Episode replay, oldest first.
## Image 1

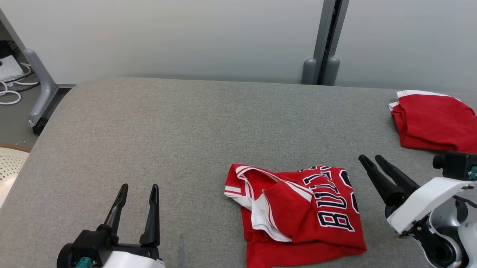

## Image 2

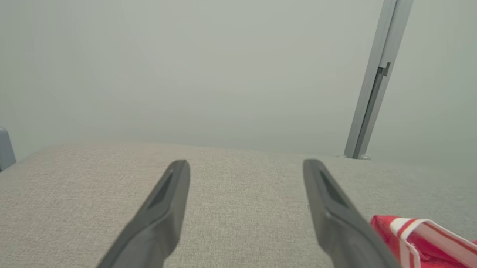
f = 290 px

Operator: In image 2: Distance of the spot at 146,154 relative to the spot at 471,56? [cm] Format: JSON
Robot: {"estimate_cm": 81.8}
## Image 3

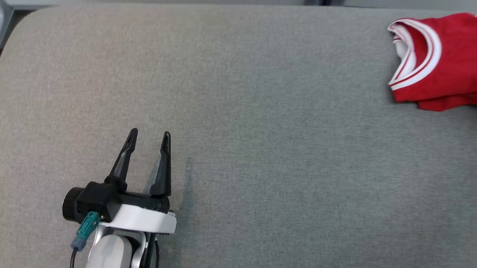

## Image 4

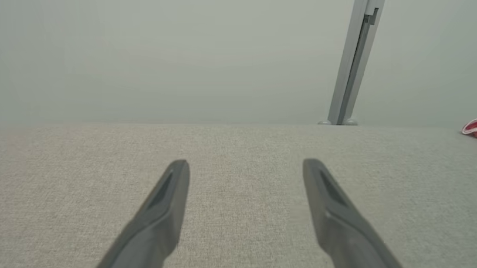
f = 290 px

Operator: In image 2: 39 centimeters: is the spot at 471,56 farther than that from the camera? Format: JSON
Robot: {"estimate": true}
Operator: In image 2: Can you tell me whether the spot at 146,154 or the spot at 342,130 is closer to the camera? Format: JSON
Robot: {"estimate": "spot at 146,154"}
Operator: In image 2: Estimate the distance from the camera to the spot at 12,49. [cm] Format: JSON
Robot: {"estimate_cm": 74.9}
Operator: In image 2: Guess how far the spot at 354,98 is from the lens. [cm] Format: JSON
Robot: {"estimate_cm": 75.6}
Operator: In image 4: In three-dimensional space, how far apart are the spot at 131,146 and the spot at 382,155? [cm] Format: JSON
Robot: {"estimate_cm": 29.0}
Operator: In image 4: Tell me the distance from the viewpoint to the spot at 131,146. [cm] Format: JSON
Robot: {"estimate_cm": 33.4}
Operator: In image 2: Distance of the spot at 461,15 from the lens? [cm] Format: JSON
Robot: {"estimate_cm": 66.9}
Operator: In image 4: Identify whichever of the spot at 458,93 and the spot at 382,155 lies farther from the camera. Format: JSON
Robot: {"estimate": "spot at 458,93"}
